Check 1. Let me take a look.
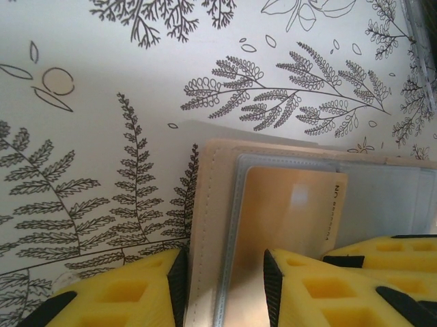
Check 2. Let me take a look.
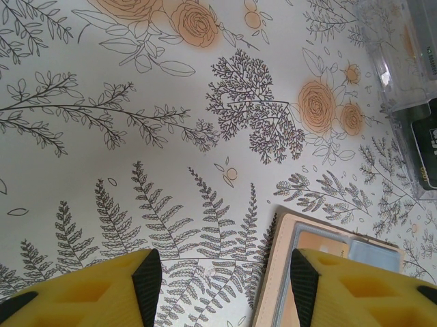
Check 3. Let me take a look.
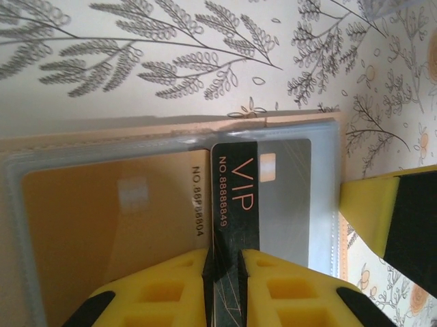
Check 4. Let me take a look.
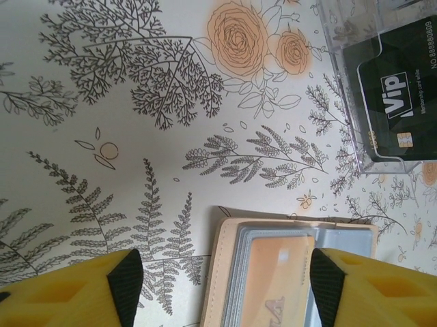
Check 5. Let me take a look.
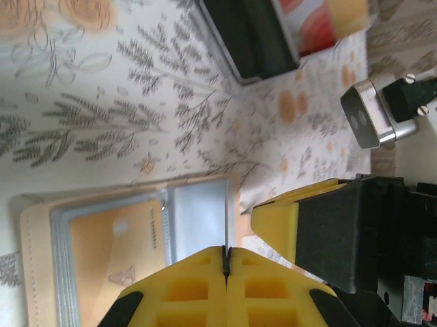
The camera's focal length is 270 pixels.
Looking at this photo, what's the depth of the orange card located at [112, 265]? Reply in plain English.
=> The orange card located at [112, 265] has a depth from the camera of 14.6 centimeters.
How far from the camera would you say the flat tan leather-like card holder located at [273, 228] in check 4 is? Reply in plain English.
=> The distance between the lens and the flat tan leather-like card holder located at [273, 228] in check 4 is 15.4 centimeters.
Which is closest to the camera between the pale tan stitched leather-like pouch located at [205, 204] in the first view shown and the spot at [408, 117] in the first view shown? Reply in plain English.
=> From the camera's viewpoint, the closer of the pale tan stitched leather-like pouch located at [205, 204] in the first view shown and the spot at [408, 117] in the first view shown is the pale tan stitched leather-like pouch located at [205, 204] in the first view shown.
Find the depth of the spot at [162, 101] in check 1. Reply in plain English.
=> The camera is separated from the spot at [162, 101] in check 1 by 8.4 centimeters.
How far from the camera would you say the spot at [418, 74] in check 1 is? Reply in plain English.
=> The z-distance from the camera to the spot at [418, 74] in check 1 is 14.2 centimeters.
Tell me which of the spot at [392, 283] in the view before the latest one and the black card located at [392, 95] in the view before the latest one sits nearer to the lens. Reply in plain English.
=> Of the spot at [392, 283] in the view before the latest one and the black card located at [392, 95] in the view before the latest one, the camera is closer to the spot at [392, 283] in the view before the latest one.
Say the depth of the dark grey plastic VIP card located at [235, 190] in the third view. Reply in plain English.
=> Measured from the camera, the dark grey plastic VIP card located at [235, 190] in the third view is 9.7 centimeters away.
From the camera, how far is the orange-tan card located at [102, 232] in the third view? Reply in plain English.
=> The orange-tan card located at [102, 232] in the third view lies at roughly 7.9 centimeters from the camera.
